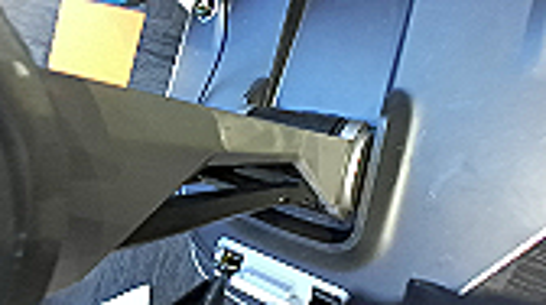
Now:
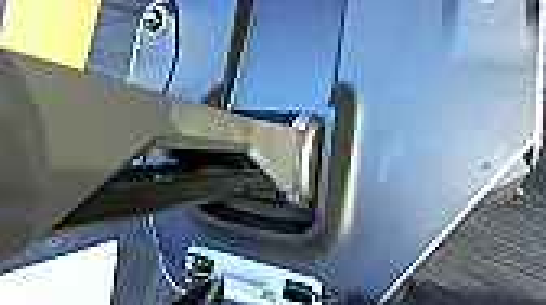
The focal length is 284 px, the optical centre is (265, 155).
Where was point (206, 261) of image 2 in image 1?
[235, 255]
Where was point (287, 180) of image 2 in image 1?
[330, 192]
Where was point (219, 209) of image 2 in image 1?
hidden
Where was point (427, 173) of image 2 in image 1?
[484, 199]
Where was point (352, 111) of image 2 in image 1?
[406, 123]
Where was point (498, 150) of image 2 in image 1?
out of view
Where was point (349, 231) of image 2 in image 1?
[387, 249]
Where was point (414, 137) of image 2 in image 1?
[473, 159]
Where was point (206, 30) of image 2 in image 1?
[256, 22]
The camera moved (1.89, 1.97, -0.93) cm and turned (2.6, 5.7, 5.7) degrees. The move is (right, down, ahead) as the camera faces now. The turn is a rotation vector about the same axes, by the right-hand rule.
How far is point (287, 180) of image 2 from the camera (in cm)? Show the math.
In image 1: (330, 192)
Lens distortion: small
Without the rotation = (330, 192) rotated by (-2.6, -5.7, -5.7) degrees = (305, 199)
Shift in y = 199 - 180 = 19 px
Pixels from centre = 199 - 155 = 44 px
Depth = (focal length * move down - pixels from centre * move ahead) / shift = (284 * 1.97 - 44 * (-0.93)) / 19 = (559.48 - (-40.92)) / 19 = 600.4 / 19 = 31.6 cm
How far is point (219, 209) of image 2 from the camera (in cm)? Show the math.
In image 1: hidden, so can't triangulate
Estimated depth ~ 46.2 cm
